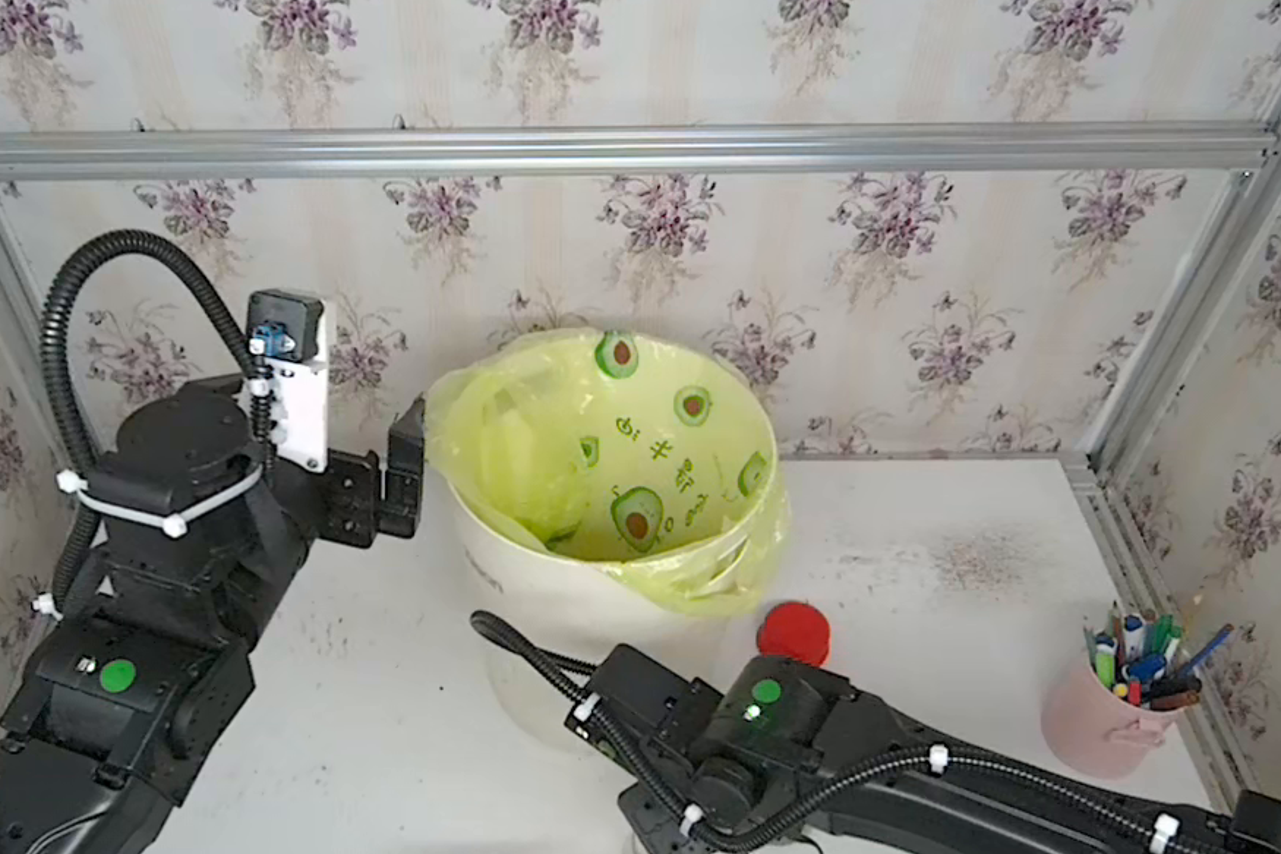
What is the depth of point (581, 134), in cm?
97.8
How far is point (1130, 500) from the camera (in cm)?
126.0
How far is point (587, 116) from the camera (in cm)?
97.5
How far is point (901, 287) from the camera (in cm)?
111.9
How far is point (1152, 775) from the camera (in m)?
0.984
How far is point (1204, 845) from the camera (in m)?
0.456
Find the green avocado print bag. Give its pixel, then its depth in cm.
(655, 463), 95.7 cm
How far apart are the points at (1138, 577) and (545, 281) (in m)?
0.718
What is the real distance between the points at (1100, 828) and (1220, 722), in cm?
73.4
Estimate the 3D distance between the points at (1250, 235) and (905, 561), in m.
0.447
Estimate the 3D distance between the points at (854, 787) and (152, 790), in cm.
32.1
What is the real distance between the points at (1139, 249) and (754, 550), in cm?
57.8
